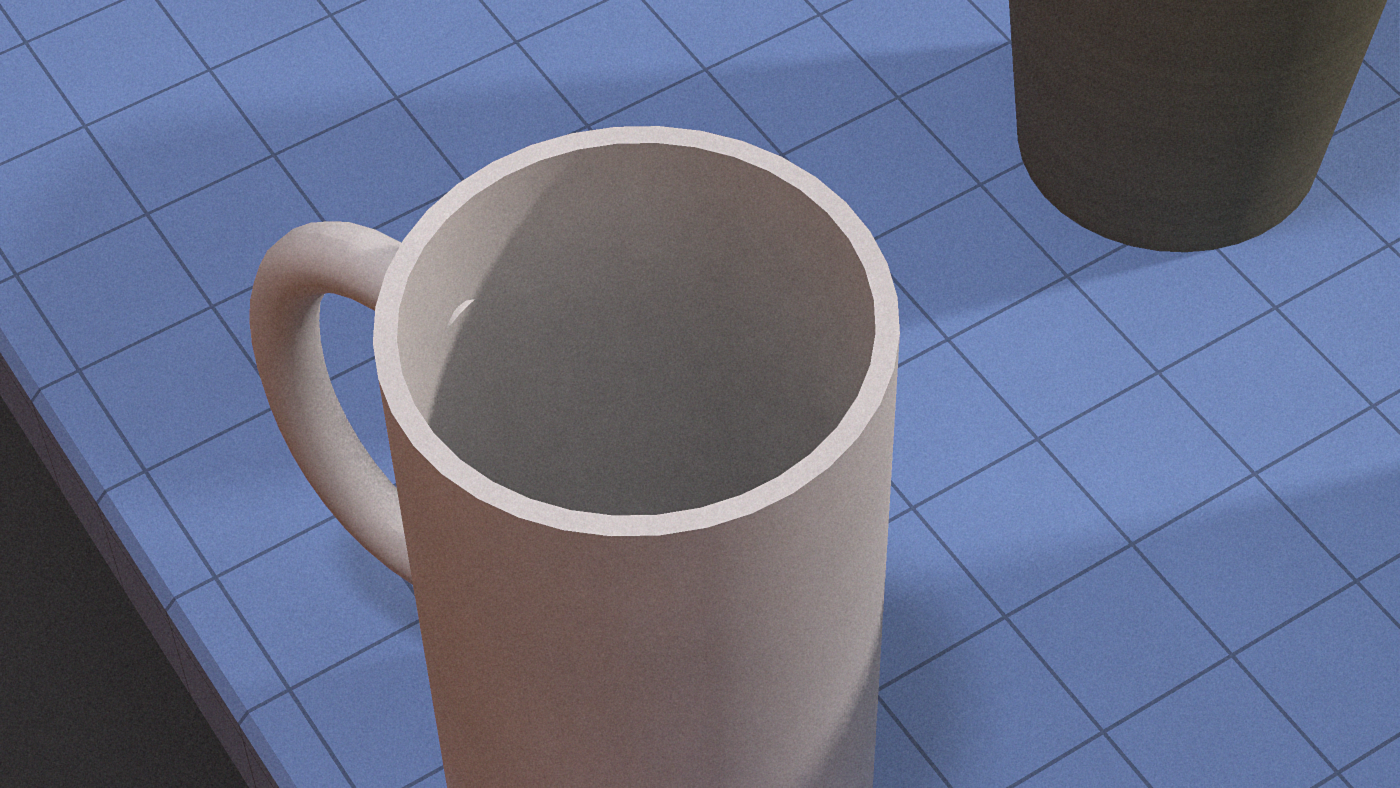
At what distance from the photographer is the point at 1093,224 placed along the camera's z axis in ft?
1.715

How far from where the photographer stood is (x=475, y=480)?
35.4 centimetres

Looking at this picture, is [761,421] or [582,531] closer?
[582,531]

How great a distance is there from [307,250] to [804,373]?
7.1cm

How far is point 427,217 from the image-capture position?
0.380 meters

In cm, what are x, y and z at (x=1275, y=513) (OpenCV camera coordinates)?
(9.5, 2.0, 48.7)

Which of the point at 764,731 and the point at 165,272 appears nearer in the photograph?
the point at 764,731

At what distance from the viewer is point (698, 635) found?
36.7cm

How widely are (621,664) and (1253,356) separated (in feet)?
0.579

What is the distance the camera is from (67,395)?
0.506 m

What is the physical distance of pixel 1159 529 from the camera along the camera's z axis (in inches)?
19.11

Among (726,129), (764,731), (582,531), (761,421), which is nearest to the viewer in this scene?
(582,531)

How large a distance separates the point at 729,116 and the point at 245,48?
9.3cm

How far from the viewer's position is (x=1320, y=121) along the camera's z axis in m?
0.502

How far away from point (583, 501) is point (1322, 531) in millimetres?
126

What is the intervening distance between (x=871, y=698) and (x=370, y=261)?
9.6cm

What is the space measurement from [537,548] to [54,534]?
1138mm

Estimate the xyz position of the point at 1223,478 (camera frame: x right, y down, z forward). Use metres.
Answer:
(0.087, 0.014, 0.492)

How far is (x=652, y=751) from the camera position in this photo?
388 millimetres

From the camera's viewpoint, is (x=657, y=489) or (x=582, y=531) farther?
(x=657, y=489)

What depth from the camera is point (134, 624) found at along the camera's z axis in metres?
1.419

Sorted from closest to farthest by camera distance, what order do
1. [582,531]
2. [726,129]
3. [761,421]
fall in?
[582,531] → [761,421] → [726,129]

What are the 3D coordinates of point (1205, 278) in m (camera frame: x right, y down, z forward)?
(0.089, -0.020, 0.518)
